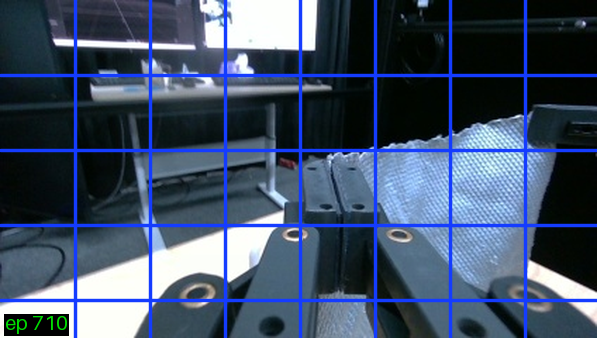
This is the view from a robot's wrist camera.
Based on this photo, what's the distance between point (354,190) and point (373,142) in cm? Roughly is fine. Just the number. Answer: 147
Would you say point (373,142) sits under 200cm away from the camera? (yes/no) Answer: yes
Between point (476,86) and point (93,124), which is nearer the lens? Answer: point (476,86)
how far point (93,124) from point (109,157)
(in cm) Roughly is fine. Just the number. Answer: 19
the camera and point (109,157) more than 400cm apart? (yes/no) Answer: no
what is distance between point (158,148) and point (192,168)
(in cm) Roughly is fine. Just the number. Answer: 33
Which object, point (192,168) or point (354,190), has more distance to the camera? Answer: point (192,168)
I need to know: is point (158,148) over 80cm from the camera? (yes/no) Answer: yes
